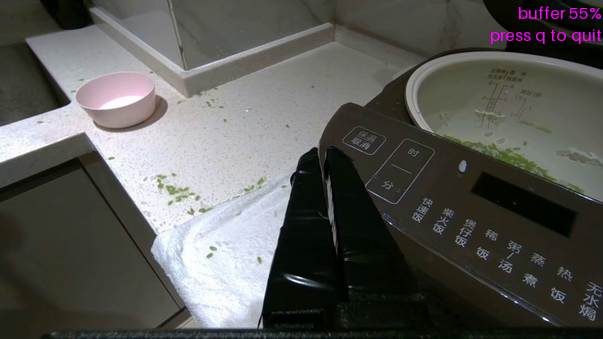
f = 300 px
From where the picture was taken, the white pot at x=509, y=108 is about 36 cm away.
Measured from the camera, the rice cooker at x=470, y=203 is 15 cm away.
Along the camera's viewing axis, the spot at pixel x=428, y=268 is 13 cm out.
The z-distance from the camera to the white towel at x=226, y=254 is 33 cm.
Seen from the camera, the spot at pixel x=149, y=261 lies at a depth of 76 cm.
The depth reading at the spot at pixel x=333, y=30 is 74 cm.
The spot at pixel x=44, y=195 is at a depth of 50 cm.
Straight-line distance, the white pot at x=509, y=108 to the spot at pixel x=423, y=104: 13 cm.
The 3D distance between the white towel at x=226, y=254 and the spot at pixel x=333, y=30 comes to 63 cm.
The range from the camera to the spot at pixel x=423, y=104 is 31 cm.
